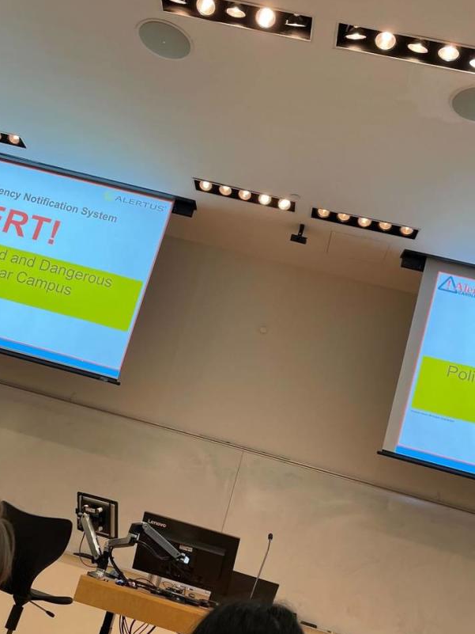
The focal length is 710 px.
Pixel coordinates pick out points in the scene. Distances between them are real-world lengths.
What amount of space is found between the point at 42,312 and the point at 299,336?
79.3 inches

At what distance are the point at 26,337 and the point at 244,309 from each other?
1777mm

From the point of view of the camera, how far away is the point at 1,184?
5206 millimetres

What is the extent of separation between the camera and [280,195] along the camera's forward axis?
4809mm

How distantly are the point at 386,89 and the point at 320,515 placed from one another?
3.05 m

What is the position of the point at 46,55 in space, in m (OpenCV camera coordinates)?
(-1.07, -1.45, 4.02)

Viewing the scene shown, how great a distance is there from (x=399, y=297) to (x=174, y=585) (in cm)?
323

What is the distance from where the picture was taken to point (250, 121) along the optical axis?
411 centimetres

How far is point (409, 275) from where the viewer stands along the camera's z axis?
18.0ft

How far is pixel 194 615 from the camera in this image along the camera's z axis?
2.44 metres

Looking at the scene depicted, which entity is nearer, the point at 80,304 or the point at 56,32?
the point at 56,32

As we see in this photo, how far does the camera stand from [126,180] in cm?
513

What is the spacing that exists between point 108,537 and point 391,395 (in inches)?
112

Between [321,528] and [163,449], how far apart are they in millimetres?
1325

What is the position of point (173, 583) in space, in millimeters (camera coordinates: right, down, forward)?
(-311, 1297, 3360)

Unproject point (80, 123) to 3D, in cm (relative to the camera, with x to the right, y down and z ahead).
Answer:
(-101, -123, 461)

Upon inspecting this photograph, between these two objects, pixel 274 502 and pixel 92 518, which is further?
pixel 274 502

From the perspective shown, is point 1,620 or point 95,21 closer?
point 95,21

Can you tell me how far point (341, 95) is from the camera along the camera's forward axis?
369cm

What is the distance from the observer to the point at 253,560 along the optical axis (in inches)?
201

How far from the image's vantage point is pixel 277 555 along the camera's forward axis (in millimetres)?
5099

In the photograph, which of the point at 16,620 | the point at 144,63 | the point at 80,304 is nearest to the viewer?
the point at 16,620

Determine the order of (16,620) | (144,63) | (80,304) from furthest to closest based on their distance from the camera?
(80,304) > (144,63) > (16,620)
